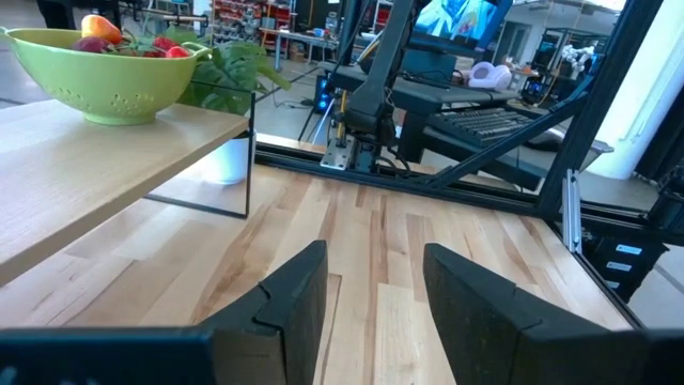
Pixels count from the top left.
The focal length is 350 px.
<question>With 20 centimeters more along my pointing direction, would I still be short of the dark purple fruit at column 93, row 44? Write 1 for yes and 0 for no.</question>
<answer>1</answer>
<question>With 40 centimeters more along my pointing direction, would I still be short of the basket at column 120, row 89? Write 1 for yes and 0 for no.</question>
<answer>0</answer>
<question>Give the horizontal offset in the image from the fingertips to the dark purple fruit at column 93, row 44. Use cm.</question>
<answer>25.8 centimeters to the left</answer>
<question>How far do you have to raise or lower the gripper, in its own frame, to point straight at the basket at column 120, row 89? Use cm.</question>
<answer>4.1 centimeters up</answer>
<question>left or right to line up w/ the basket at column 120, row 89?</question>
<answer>left</answer>
